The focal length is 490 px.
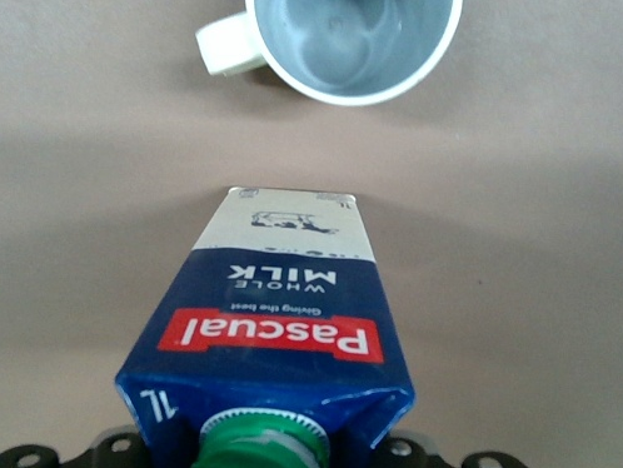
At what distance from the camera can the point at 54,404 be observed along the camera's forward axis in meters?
0.348

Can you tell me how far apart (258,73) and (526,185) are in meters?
0.180

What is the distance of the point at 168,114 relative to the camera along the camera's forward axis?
11.34 inches

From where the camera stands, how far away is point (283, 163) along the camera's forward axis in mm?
299

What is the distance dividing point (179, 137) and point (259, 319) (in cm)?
18.9

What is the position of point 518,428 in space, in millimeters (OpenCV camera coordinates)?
(156, 147, 366)

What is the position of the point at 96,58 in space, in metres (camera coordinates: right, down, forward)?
(-0.124, -0.102, 0.277)

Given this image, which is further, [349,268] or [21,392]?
[21,392]

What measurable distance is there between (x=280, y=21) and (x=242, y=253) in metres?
0.154

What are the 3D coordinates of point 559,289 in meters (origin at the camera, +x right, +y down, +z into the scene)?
(0.169, 0.038, 0.331)

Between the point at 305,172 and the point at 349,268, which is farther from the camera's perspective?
the point at 305,172

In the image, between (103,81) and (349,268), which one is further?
(103,81)

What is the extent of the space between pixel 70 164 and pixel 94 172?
15 millimetres

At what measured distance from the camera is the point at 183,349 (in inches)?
4.73

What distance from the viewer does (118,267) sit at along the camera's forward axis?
0.316 meters

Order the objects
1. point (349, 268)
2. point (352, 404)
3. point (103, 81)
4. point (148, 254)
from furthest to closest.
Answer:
point (148, 254)
point (103, 81)
point (349, 268)
point (352, 404)

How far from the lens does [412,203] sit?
0.309 metres

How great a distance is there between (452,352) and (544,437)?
0.359ft

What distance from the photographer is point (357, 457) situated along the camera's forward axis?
11.3 centimetres

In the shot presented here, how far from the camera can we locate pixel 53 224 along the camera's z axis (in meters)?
0.306

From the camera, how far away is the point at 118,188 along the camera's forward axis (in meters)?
0.301

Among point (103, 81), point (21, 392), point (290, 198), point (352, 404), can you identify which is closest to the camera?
point (352, 404)

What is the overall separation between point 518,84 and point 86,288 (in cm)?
30.2
